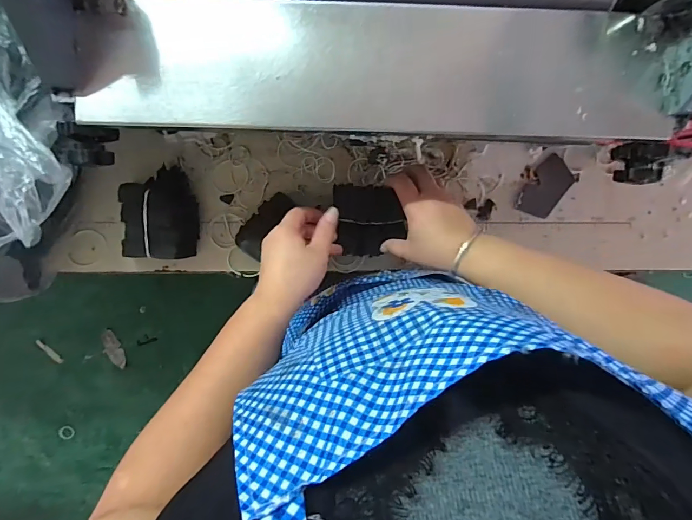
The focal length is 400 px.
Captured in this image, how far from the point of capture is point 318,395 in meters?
0.202

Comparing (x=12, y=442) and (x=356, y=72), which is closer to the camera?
(x=356, y=72)

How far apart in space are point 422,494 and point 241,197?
42.4cm

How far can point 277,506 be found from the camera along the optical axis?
164 millimetres

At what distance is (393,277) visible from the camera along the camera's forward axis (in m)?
0.461

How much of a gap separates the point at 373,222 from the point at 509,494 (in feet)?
1.134

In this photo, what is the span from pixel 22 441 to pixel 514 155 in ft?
5.131

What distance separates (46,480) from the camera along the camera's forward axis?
4.063 ft

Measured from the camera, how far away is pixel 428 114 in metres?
0.573

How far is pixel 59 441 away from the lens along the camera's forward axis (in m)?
1.233

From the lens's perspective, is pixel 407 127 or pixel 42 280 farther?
pixel 407 127

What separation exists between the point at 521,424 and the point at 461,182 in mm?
407

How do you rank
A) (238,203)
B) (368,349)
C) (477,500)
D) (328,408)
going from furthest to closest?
(238,203), (368,349), (328,408), (477,500)

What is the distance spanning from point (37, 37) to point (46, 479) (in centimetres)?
149.3

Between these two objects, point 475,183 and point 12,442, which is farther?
point 12,442

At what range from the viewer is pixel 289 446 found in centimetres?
18.7

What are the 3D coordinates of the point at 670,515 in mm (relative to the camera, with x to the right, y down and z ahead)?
(110, 86, 144)

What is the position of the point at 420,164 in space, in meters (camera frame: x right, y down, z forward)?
(0.081, -0.106, 0.445)

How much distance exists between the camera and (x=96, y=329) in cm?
120.3

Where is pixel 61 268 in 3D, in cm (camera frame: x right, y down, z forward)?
(-36.5, 1.1, 49.2)

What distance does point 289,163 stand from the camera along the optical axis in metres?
0.516

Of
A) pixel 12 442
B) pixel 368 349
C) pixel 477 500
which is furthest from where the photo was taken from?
pixel 12 442

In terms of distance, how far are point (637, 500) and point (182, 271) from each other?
500mm
